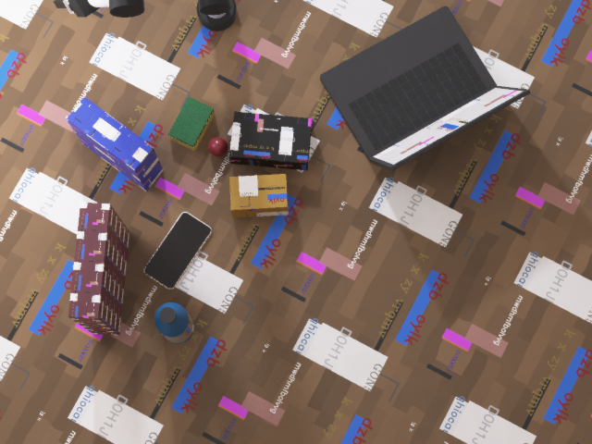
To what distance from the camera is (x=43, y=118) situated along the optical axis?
278.4 centimetres

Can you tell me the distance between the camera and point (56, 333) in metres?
2.70

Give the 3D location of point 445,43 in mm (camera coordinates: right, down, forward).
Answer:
(308, -367, 2793)

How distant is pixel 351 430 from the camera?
2.65 m

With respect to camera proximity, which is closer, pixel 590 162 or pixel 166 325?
pixel 166 325

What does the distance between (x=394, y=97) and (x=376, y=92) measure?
1.49 inches

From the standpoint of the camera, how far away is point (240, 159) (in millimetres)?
2717

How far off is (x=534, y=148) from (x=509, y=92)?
0.543ft

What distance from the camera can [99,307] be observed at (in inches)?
95.74

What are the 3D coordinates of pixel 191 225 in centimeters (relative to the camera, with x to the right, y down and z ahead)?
(-21.0, 0.7, 272.9)

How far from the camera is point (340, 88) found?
277.7 cm

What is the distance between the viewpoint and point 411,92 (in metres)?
2.77

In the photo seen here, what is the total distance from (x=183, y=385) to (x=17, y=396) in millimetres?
330

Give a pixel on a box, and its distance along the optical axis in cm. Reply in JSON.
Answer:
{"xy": [270, 141], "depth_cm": 270.6}

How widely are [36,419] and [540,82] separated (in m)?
1.23

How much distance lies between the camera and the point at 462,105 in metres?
2.76

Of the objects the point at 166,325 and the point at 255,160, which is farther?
the point at 255,160
